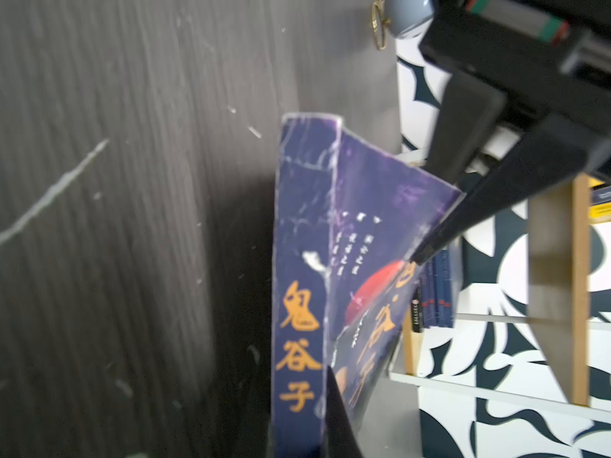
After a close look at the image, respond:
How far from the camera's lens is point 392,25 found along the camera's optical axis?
0.374m

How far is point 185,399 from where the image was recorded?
0.314 feet

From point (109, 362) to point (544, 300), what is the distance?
0.473 metres

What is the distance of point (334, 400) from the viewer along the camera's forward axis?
68 millimetres

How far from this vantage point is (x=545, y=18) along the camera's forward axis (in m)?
0.078

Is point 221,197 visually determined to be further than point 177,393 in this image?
Yes

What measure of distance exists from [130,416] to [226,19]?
0.523 feet

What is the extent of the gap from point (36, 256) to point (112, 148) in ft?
0.116

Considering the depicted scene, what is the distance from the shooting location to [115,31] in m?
0.085

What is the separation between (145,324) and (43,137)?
5.7 centimetres

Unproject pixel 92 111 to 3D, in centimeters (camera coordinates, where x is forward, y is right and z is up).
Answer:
(7.8, -6.4, 3.3)

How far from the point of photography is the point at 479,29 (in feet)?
0.286

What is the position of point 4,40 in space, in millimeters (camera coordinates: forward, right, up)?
(64, -74, 44)

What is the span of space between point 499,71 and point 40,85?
0.444 ft

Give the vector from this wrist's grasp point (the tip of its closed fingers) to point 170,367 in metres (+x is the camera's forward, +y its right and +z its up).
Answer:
(-0.002, -0.048, 0.005)

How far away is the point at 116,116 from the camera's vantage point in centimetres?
8.4

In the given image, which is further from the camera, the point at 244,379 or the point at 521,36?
the point at 244,379

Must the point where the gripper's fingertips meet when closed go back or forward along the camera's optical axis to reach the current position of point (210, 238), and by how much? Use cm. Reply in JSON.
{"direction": "forward", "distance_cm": 1.7}

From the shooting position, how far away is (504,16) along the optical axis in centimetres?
8.4

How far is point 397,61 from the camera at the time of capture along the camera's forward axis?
55.3 cm

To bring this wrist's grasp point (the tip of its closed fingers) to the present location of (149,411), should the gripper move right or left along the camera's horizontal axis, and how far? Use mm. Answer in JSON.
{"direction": "left", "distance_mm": 51}

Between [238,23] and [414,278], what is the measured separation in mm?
159

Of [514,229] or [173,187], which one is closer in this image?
[173,187]

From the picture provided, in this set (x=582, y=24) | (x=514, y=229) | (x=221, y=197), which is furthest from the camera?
(x=514, y=229)

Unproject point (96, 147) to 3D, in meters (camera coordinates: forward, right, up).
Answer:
(0.078, -0.063, 0.023)

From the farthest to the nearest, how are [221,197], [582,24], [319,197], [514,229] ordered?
[514,229]
[221,197]
[582,24]
[319,197]

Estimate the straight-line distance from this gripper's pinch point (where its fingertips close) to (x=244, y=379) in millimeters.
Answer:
46
